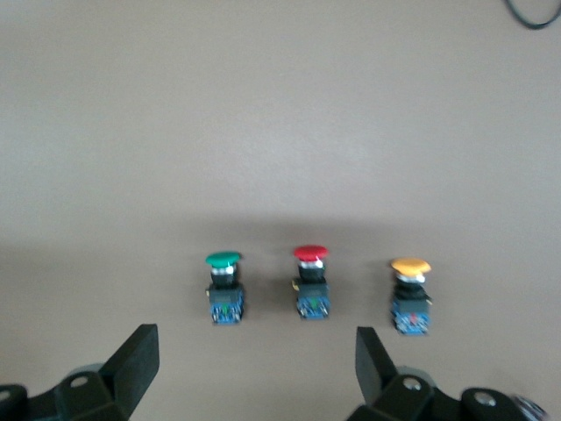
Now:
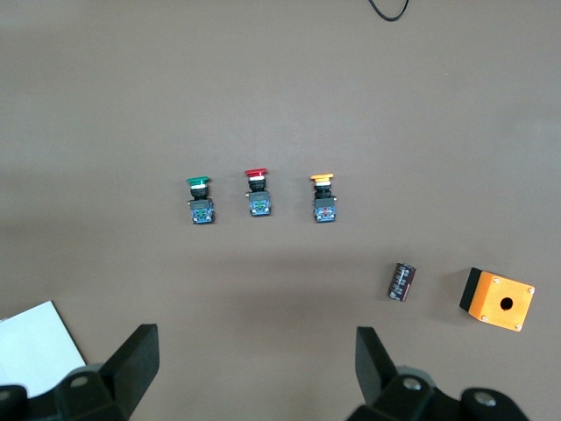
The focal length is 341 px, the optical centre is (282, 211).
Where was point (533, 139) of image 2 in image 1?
out of view
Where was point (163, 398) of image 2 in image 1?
out of view
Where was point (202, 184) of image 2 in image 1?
[230, 267]
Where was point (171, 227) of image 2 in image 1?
[180, 320]
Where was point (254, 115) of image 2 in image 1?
[312, 164]
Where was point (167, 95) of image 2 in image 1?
[184, 128]
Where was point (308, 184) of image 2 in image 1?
[386, 271]
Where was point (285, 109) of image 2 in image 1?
[359, 157]
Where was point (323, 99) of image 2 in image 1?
[418, 146]
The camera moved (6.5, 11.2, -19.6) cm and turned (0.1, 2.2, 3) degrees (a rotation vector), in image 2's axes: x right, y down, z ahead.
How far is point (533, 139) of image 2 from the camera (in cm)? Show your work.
Match in image 1: out of view, so can't triangulate
Depth by eye ≈ 58.4 cm
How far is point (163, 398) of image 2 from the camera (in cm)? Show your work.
Match in image 1: out of view, so can't triangulate
Depth by eye ≈ 62.8 cm
